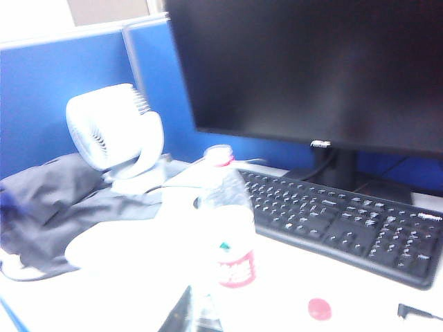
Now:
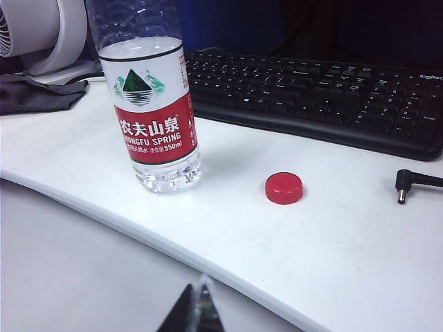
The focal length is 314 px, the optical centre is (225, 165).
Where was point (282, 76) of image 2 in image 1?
[316, 204]
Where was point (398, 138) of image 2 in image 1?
[400, 272]
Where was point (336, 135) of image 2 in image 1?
[356, 263]
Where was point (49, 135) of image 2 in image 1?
[145, 244]
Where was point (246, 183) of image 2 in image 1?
[292, 301]
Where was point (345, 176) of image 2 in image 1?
[362, 300]
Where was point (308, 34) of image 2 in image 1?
[334, 170]
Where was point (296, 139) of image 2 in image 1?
[327, 261]
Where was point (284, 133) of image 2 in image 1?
[318, 255]
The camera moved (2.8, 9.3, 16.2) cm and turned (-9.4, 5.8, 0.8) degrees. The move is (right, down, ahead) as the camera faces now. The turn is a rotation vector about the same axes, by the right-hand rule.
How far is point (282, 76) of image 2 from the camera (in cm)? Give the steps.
In image 1: (316, 204)
Lens distortion: small
Corrected for the turn = (316, 204) rotated by (9.4, -5.8, -0.8) degrees = (282, 151)
Parallax in y = 151 - 76 = 75 px
Pixels from centre = 151 - 165 = -14 px
Depth = (focal length * move down - pixels from centre * move ahead) / parallax = (314 * 9.3 - (-14) * 16.2) / 75 = (2920.2 - (-226.8)) / 75 = 3147 / 75 = 42.0 cm
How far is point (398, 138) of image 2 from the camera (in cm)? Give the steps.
In image 1: (400, 272)
Lens distortion: small
Corrected for the turn = (400, 272) rotated by (9.4, -5.8, -0.8) degrees = (356, 211)
Parallax in y = 211 - 138 = 73 px
Pixels from centre = 211 - 165 = 46 px
Depth = (focal length * move down - pixels from centre * move ahead) / parallax = (314 * 9.3 - 46 * 16.2) / 73 = (2920.2 - 745.2) / 73 = 2175 / 73 = 29.8 cm
